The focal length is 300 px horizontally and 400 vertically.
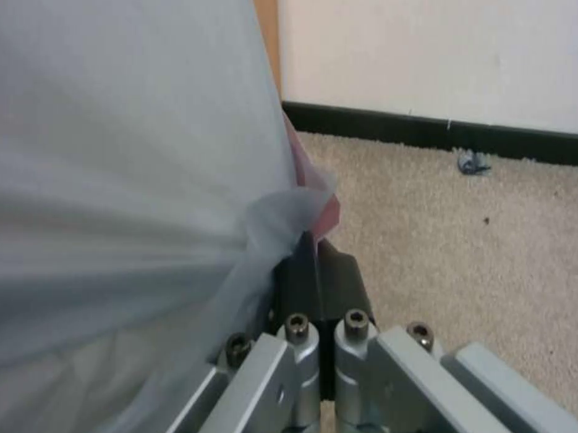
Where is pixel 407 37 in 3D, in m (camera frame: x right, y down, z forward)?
(0.225, -0.254, 0.569)

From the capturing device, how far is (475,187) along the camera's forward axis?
1.864ft

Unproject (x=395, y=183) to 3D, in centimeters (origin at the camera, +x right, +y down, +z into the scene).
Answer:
(20.5, -4.8, 58.0)

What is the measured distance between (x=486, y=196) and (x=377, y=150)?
0.212 meters

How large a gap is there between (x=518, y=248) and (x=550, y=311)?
0.288 feet

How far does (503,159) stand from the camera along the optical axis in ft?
1.997

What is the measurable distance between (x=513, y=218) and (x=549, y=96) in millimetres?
211

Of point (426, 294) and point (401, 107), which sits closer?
point (426, 294)

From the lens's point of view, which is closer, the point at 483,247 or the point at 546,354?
the point at 546,354

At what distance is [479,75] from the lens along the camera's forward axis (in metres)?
0.580

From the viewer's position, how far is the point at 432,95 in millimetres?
619

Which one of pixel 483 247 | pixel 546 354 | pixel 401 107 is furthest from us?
pixel 401 107

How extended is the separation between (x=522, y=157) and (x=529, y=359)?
35.5cm

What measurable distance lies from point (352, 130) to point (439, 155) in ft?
0.600

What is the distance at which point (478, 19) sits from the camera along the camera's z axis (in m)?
0.530

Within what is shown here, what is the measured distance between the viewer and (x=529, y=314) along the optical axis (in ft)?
1.406

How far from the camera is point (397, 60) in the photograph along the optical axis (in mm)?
595

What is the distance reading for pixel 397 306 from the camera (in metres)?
0.440

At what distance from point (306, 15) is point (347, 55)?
101mm

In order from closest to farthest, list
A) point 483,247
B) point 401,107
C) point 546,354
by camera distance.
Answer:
point 546,354 → point 483,247 → point 401,107

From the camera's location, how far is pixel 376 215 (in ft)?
1.765

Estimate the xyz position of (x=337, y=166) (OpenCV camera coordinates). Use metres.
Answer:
(0.099, -0.076, 0.612)

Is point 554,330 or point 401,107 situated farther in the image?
point 401,107
